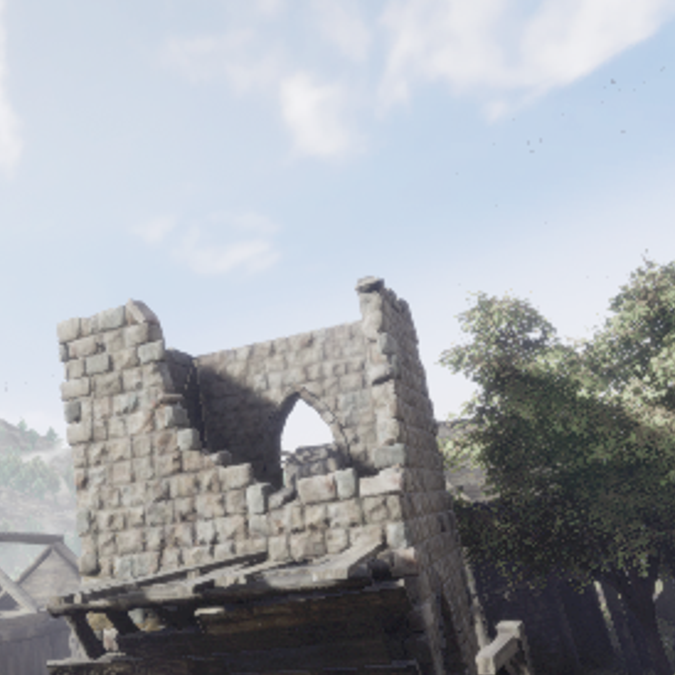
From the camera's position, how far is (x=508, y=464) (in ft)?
66.4

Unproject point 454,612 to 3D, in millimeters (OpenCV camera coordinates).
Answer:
(2057, 5238, 15599)

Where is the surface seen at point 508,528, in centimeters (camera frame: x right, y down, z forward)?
(427, 510, 2198)

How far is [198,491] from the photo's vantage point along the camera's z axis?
13.7 meters

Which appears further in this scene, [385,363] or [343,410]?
[343,410]

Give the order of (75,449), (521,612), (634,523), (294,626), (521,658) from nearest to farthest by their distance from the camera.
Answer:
(521,658), (294,626), (75,449), (634,523), (521,612)

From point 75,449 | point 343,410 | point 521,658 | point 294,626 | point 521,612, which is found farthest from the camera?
point 521,612

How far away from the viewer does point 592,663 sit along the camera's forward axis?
107ft

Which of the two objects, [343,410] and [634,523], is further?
[343,410]

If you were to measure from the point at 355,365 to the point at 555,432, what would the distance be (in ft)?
15.0

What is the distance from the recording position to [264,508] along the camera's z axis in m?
13.3

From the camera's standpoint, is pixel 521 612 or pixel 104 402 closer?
pixel 104 402

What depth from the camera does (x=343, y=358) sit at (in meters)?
19.3

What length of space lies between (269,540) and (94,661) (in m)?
3.45

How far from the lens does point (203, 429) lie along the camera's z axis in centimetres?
1976

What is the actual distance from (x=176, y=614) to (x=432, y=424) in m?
8.22

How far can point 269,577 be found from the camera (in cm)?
1117

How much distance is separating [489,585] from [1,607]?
20384mm

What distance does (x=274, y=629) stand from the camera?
11539 mm

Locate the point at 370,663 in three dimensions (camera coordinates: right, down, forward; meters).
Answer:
(0.38, 4.75, 11.71)

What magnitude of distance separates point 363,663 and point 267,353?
9.34 metres

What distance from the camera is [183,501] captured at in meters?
13.7

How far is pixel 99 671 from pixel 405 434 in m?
6.51
